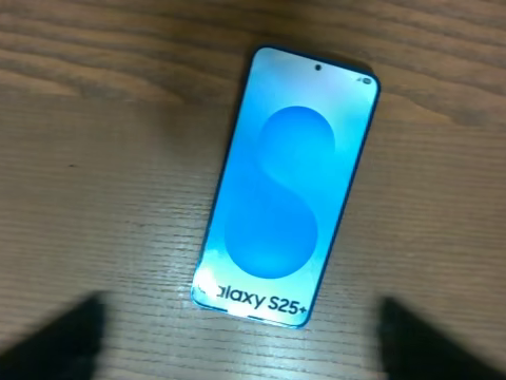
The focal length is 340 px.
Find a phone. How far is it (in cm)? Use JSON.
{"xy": [310, 95], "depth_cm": 18.8}
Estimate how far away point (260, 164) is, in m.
0.19
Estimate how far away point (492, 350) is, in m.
0.23
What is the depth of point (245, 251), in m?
0.20
